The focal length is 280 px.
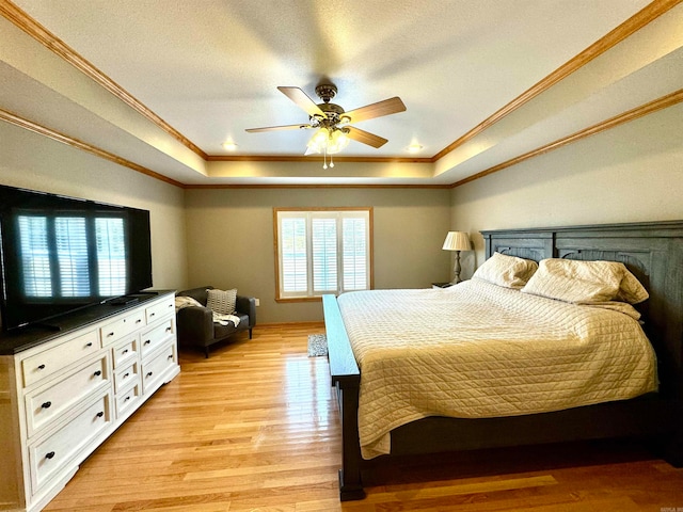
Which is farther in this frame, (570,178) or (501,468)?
(570,178)

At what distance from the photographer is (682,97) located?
5.75ft

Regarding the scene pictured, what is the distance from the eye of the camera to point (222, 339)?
3.79 m

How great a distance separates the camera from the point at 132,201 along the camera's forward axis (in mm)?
3188

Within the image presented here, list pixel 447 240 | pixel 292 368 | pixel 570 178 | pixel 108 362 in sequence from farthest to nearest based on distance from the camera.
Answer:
pixel 447 240 > pixel 292 368 > pixel 570 178 > pixel 108 362

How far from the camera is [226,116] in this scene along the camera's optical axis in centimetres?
258

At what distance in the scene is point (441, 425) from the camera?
165 centimetres

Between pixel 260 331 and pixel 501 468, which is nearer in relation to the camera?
pixel 501 468

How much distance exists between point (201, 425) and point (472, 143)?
12.4 ft

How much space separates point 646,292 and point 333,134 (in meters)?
2.48

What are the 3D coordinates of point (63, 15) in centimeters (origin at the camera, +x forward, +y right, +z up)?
(137, -136, 118)

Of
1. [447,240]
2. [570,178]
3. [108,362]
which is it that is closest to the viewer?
[108,362]

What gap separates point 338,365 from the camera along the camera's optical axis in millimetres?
1649

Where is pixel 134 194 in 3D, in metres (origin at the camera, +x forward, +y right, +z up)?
(3.23, -2.37, 0.70)

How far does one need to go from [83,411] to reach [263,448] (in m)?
1.20

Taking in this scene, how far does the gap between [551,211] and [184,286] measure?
4897 mm

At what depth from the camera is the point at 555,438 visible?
174 centimetres

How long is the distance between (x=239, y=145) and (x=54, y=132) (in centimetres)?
163

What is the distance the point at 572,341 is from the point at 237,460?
2.28 m

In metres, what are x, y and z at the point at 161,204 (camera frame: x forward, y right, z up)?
(3.79, -2.42, 0.70)

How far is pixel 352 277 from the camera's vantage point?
484 centimetres

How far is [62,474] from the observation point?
1681 millimetres

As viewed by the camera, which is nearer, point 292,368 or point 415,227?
point 292,368
